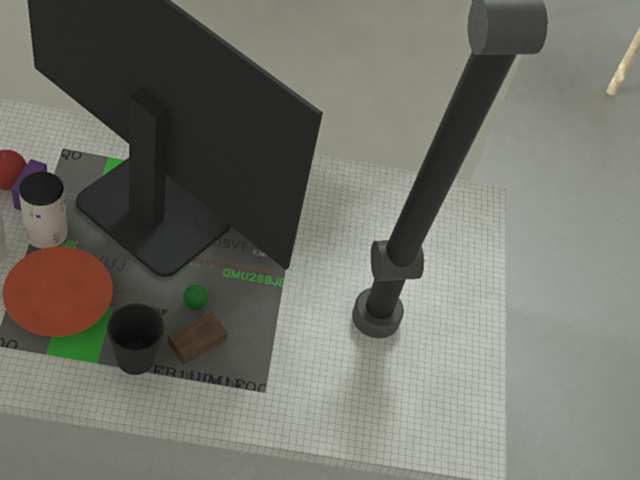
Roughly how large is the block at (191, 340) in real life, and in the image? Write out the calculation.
True size ≈ 8.4 cm
Endpoints: (173, 351), (221, 324)
Size in pixels = √((221 - 173)² + (351 - 324)²) = 55 px
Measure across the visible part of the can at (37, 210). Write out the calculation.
True size ≈ 6.3 cm
Endpoints: (22, 212), (65, 207)
Size in pixels = √((65 - 22)² + (212 - 207)²) = 43 px
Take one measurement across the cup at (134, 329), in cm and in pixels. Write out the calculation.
True size ≈ 10.2 cm
Endpoints: (121, 369), (143, 304)
Size in pixels = √((143 - 121)² + (369 - 304)²) = 69 px
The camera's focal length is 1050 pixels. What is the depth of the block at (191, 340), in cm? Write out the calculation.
Depth = focal length × true size / size in pixels = 1050 × 8.4 / 55 = 160.4 cm
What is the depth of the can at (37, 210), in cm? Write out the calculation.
Depth = focal length × true size / size in pixels = 1050 × 6.3 / 43 = 153.8 cm
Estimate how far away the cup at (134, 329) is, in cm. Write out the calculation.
Depth = focal length × true size / size in pixels = 1050 × 10.2 / 69 = 155.2 cm
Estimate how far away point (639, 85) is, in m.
3.176
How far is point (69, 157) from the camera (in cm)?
177.0
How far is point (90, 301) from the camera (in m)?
1.606
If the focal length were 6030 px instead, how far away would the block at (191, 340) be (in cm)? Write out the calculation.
Depth = focal length × true size / size in pixels = 6030 × 8.4 / 55 = 920.9 cm
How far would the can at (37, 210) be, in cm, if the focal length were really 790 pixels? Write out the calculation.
Depth = focal length × true size / size in pixels = 790 × 6.3 / 43 = 115.7 cm
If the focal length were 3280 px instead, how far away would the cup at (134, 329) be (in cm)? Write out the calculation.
Depth = focal length × true size / size in pixels = 3280 × 10.2 / 69 = 484.9 cm
